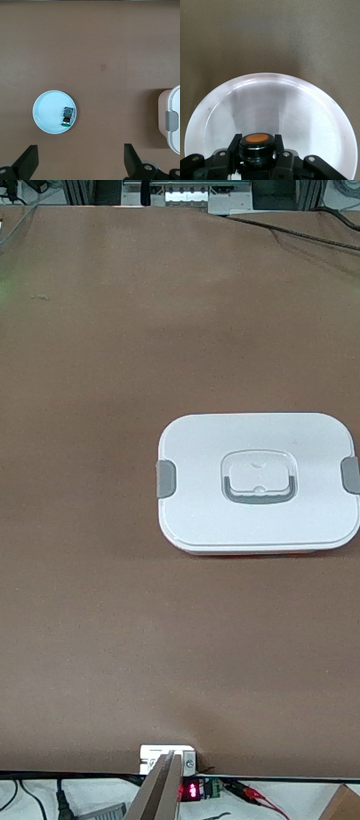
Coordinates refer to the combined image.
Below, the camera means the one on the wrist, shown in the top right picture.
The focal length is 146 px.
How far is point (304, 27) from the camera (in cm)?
14.5
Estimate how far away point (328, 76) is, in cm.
15.2
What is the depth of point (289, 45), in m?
0.149
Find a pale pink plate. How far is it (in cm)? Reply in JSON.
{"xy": [297, 113], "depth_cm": 15.7}
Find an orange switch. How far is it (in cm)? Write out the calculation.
Position in the image: (257, 139)
Opposite edges: (244, 139), (269, 137)
Size in the image = √((269 − 244)² + (139 − 137)²) = 25 px
True size ≈ 2.6 cm
Distance from the camera = focal length × true size ÷ size in the image = 146 × 2.6 ÷ 25 = 15.2 cm
